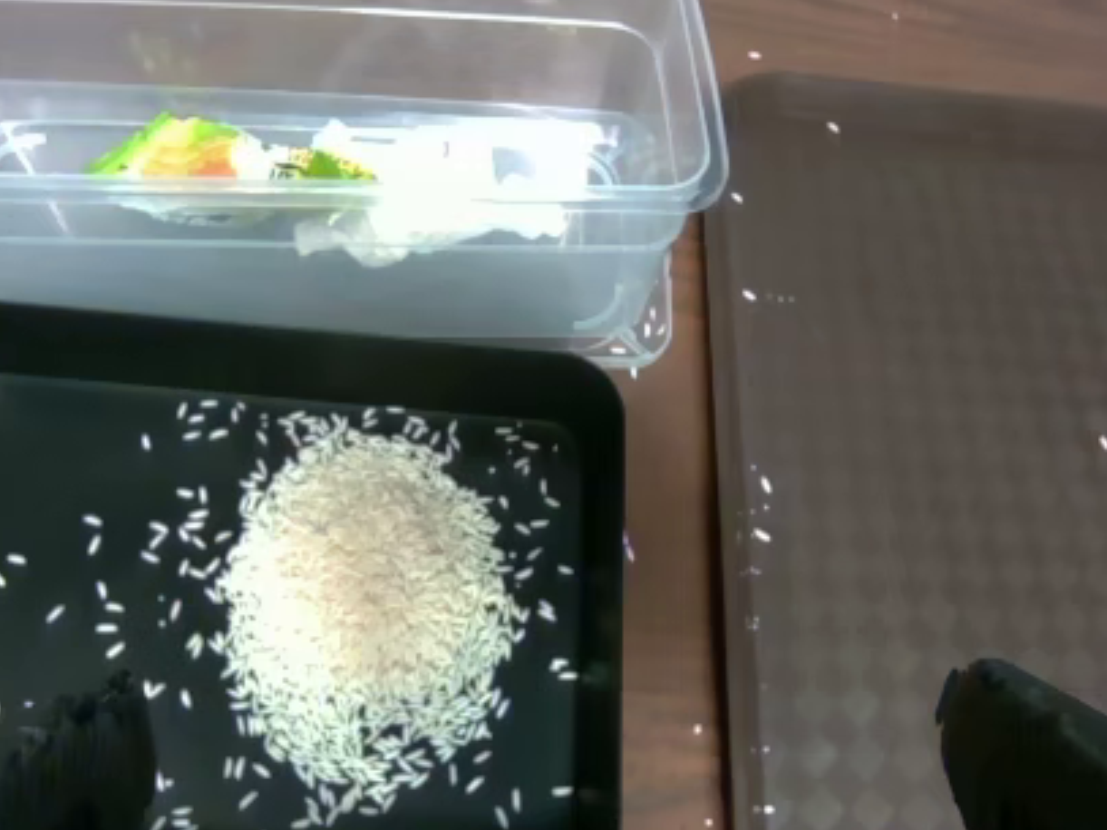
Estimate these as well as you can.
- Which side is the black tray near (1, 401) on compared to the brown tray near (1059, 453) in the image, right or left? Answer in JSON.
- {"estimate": "left"}
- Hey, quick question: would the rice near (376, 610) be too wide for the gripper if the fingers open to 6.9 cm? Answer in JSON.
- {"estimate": true}
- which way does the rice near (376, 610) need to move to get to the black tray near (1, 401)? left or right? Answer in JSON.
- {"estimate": "left"}
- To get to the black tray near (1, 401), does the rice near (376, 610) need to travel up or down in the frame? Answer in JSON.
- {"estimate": "up"}
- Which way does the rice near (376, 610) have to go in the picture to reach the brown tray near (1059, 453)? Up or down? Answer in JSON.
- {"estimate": "up"}
